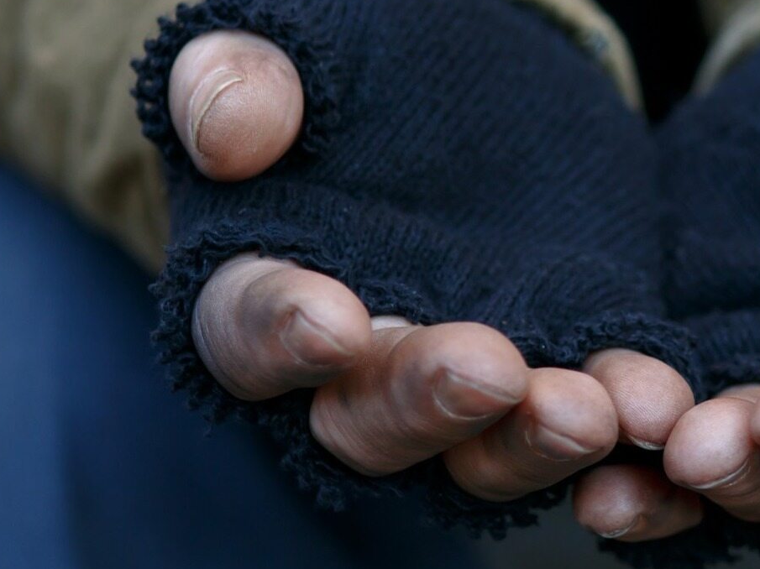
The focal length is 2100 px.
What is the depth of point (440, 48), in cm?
37.2
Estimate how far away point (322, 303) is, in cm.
30.0
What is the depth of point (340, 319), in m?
0.300
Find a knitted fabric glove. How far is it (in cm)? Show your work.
Pixel: (420, 189)
Opposite edges: (177, 12), (685, 370)
Span in pixels = sqrt((685 - 177)^2 + (370 - 12)^2) = 621 px
True span: about 10.5 cm
Distance from the camera = focal length * true span / span in pixels = 2100 * 10.5 / 621 = 35.5 cm
